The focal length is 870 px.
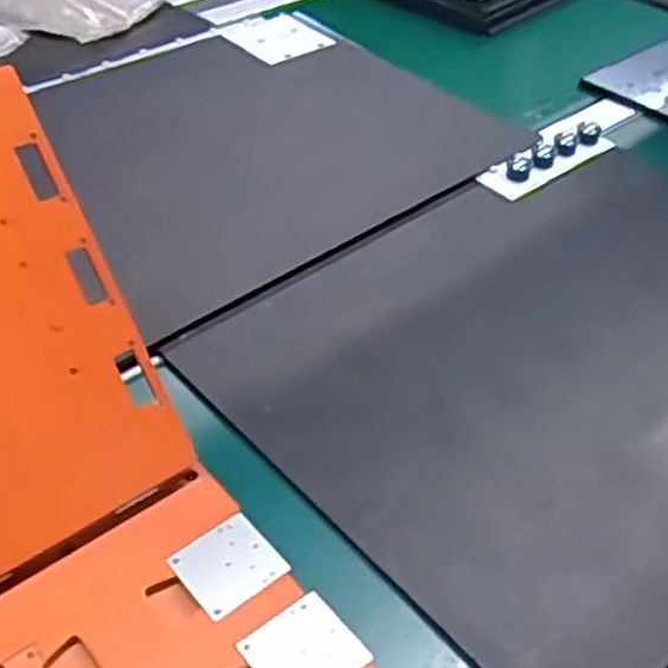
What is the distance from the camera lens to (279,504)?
0.512 metres

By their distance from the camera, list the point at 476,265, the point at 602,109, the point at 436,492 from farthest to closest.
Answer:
the point at 602,109
the point at 476,265
the point at 436,492

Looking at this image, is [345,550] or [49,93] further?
[49,93]

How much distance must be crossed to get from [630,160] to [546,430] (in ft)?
1.131

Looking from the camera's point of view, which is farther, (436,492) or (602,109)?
(602,109)

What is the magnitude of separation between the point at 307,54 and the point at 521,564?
59.4 cm

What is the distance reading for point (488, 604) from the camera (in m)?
0.477

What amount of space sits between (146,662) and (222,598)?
1.82 inches

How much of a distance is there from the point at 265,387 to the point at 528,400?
6.88 inches

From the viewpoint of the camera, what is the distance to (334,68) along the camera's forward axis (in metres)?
0.891

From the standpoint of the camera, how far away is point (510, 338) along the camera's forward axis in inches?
24.45

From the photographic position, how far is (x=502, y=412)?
57.8cm

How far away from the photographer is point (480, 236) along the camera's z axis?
0.699m

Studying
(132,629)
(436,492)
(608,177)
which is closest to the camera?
(132,629)

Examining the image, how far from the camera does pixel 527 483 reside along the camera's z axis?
545 millimetres

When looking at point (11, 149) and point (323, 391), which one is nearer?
point (11, 149)

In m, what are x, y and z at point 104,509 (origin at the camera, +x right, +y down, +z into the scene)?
(-0.119, 0.091, 0.450)

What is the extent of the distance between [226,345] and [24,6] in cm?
58.2

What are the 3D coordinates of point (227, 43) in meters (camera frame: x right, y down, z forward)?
(-0.111, -0.305, 0.903)

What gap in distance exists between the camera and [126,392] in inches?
18.09

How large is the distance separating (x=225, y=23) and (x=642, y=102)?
0.462 meters

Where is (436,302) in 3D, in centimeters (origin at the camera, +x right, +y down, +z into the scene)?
(7.4, -2.3, 63.9)

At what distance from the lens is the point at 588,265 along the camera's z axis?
0.689 meters
